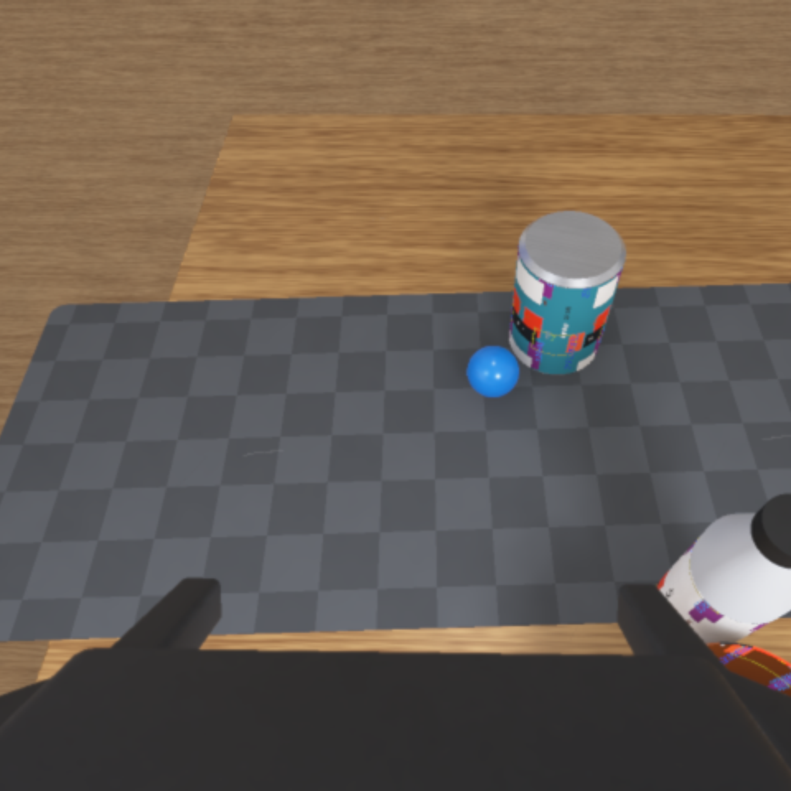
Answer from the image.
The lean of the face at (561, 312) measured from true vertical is 0 deg.
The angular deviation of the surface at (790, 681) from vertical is 1 deg.
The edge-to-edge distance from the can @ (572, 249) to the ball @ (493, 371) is 1.2 cm.
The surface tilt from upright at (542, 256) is 89 deg.
